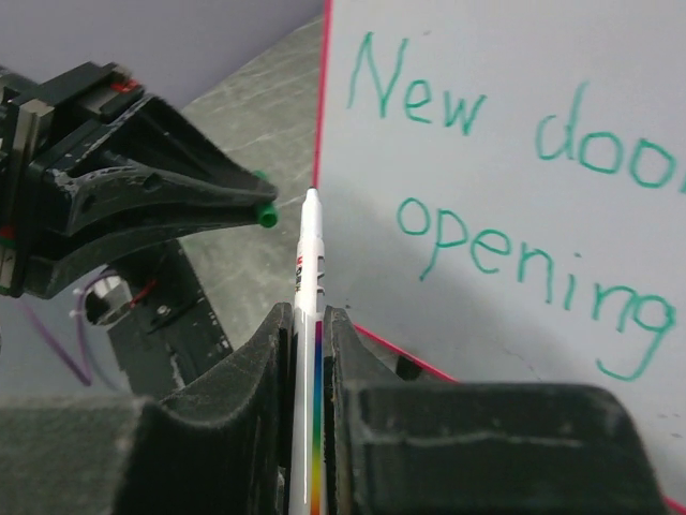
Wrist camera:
Query: If you measured from the camera, would the spot at pixel [322, 194] or the marker at [308, 269] be closer?
[A] the spot at pixel [322, 194] [B] the marker at [308, 269]
Result: B
Query: So how far away from us is the spot at pixel [584, 145] in this picture?
[A] 0.18 m [B] 0.39 m [C] 0.27 m [D] 0.58 m
Result: C
Query: Estimate depth: the spot at pixel [610, 71].
[A] 0.53 m [B] 0.25 m
Result: B
Query: Which one is less deep in the scene, the spot at pixel [490, 87] or the spot at pixel [265, 57]?
[A] the spot at pixel [265, 57] [B] the spot at pixel [490, 87]
Result: B
Query: What's the length of the vector from the spot at pixel [610, 71] to the marker at [308, 269]?
[A] 0.06 m [B] 0.11 m [C] 0.21 m
Result: C
Query: If I'm looking through this camera, how far away is the spot at pixel [590, 88]?
[A] 0.26 m [B] 0.14 m [C] 0.08 m
Result: A
Query: How far away does the spot at pixel [253, 160] sit from the point where this was shot?
[A] 0.41 m [B] 0.64 m
Result: B
Query: Calculate the distance from the spot at pixel [590, 88] to the spot at pixel [584, 145].
[A] 0.02 m [B] 0.03 m [C] 0.01 m [D] 0.05 m
Result: B
